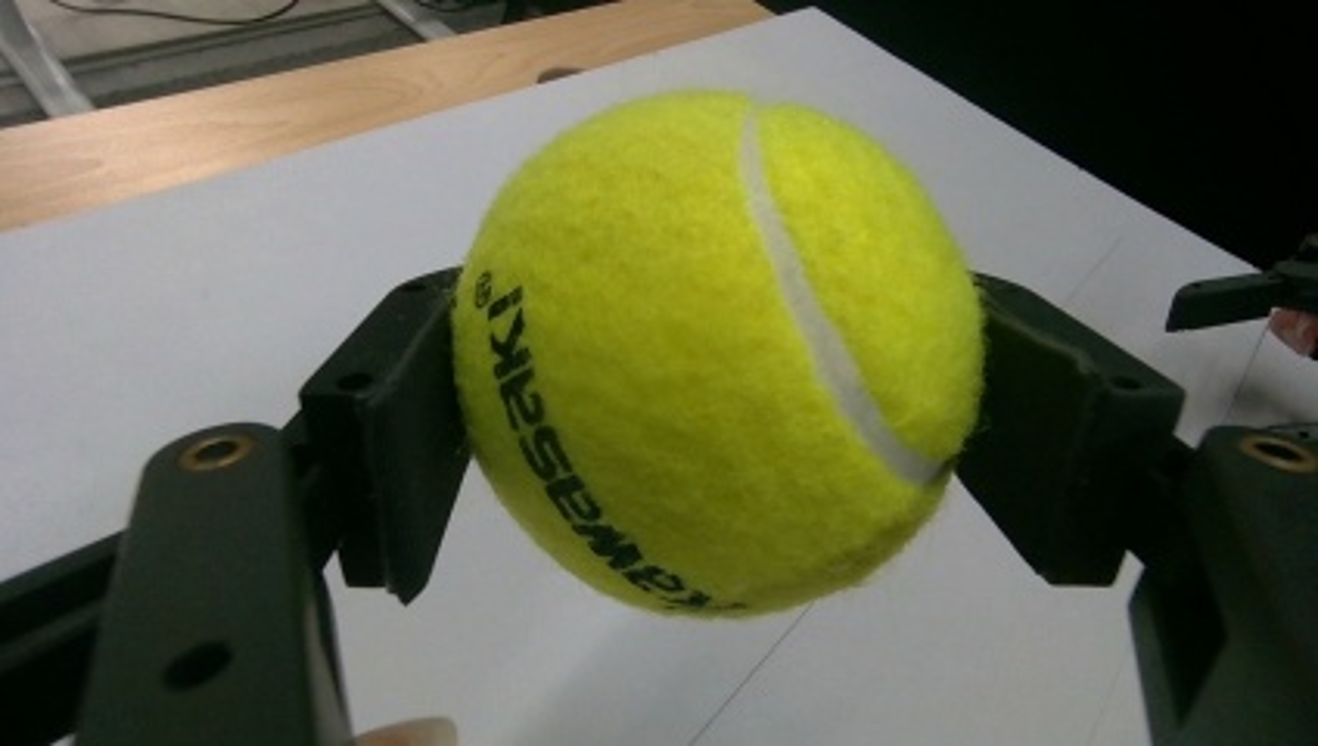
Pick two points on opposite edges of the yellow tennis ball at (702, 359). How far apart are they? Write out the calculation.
True size ~ 5.4 cm
Edges: (483, 469), (951, 235)
Size in pixels = sqrt((951 - 483)**2 + (469 - 235)**2) = 523 px
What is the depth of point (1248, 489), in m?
0.06
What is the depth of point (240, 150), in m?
0.34
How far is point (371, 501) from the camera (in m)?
0.07
